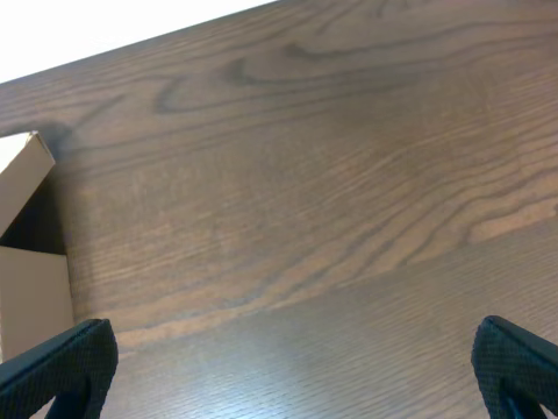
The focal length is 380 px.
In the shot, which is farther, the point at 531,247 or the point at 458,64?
the point at 458,64

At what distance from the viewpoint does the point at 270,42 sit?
45.5 cm

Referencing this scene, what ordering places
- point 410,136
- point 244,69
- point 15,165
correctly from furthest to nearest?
point 244,69, point 410,136, point 15,165

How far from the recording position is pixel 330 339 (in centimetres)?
38.0

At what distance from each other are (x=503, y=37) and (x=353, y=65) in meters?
0.184

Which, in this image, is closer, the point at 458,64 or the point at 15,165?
the point at 15,165

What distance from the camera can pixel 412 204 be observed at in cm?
40.3

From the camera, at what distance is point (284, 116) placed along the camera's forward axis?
434 millimetres

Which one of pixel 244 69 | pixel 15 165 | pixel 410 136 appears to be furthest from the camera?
pixel 244 69

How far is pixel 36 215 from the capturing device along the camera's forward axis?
0.429 meters

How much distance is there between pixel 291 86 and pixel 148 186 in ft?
0.657

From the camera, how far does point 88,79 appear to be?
0.461m

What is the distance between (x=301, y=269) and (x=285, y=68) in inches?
9.32

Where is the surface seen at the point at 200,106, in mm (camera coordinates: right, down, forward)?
(-91, -120, 444)

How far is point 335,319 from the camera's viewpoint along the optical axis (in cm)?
38.4

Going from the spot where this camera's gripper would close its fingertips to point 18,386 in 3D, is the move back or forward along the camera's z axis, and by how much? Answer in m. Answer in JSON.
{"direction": "back", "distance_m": 0.029}

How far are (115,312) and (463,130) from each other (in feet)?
1.402

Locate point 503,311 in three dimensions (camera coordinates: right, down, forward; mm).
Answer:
(229, 104, 374)

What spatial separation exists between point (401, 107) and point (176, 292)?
32.3 centimetres

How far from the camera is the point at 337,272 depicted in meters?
0.393

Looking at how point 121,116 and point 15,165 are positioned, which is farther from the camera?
point 121,116

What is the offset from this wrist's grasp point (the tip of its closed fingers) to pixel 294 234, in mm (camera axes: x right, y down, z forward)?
(14, -8, 310)

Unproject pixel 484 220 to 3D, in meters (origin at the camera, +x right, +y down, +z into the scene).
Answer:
(0.219, 0.012, 0.394)

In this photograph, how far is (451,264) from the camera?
38.7 centimetres

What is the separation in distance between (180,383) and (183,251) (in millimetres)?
132

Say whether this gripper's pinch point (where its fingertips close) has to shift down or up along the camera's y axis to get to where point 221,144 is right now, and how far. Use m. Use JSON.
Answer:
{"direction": "up", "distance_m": 0.108}

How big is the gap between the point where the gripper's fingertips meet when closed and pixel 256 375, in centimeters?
31.3
